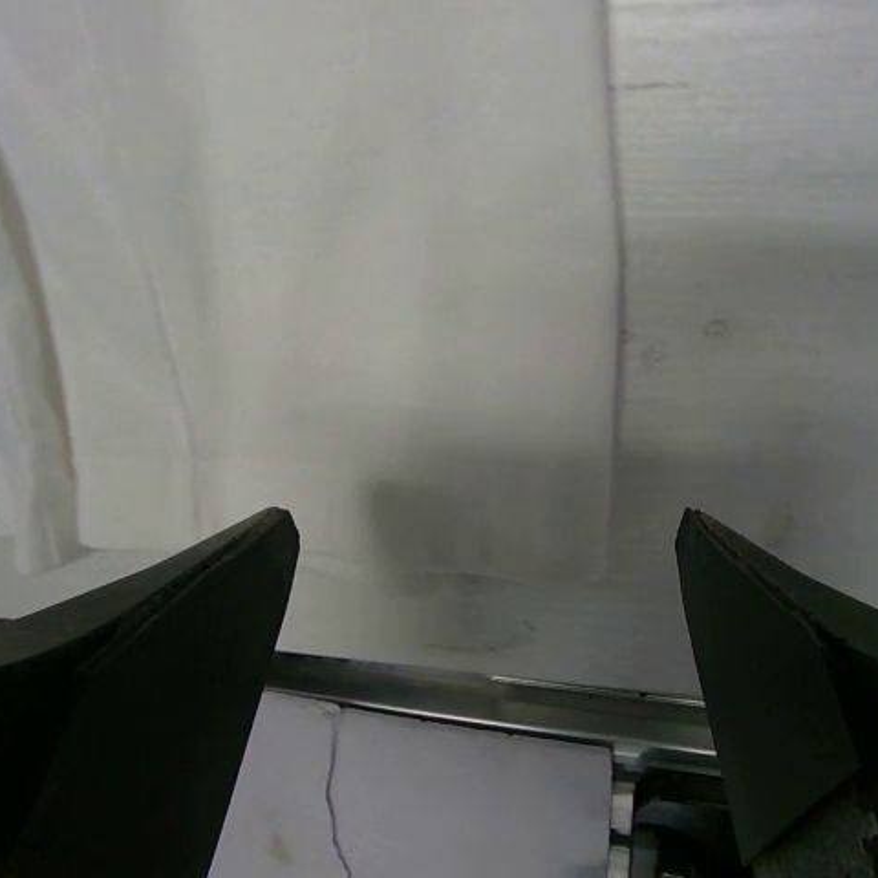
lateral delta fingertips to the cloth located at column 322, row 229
Approximately 3.9 centimetres left.
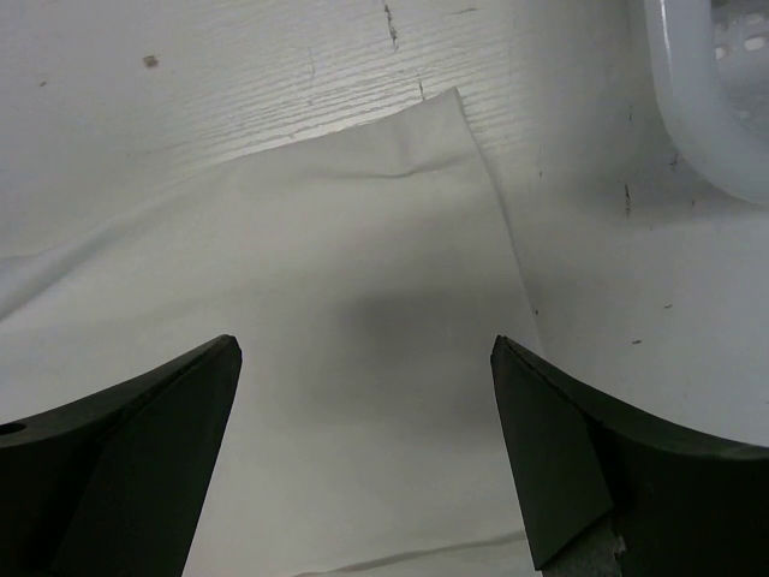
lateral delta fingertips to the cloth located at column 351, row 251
Approximately 1.0 centimetres left.
